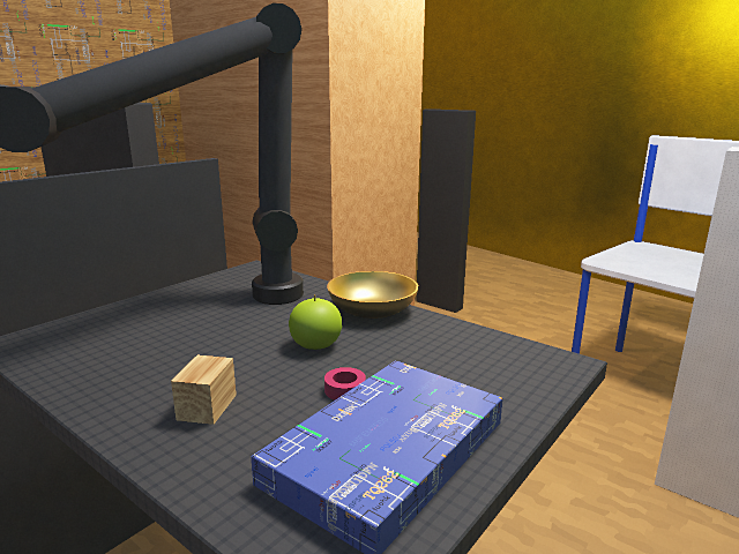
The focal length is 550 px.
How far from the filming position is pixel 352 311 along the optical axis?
0.902 meters

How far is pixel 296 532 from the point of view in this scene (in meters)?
0.485

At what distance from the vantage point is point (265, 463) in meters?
0.519

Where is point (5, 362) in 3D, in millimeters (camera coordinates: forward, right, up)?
(778, -520, -123)

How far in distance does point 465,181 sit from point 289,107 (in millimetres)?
1581

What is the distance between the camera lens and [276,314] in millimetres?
949

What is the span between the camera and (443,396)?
0.633 meters

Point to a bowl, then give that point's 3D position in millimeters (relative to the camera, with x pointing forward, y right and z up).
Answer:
(372,291), at (1017, 5, -27)

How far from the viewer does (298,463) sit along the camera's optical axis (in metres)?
0.519

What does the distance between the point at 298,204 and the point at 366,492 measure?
4.861 ft

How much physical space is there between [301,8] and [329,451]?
1.495m

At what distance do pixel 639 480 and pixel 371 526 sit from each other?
1.318 m

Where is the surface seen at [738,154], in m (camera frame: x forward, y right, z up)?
(1.166, 0.789, 0.263)

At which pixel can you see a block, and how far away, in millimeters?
[203, 389], 625 millimeters

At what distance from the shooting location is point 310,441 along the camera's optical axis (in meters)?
0.552

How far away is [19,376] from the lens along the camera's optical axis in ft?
2.433

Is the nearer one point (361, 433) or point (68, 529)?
point (361, 433)

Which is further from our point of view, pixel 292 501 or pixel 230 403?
pixel 230 403

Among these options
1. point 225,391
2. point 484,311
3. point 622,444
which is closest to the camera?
point 225,391

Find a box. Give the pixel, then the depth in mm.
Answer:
[377, 454], 533 mm
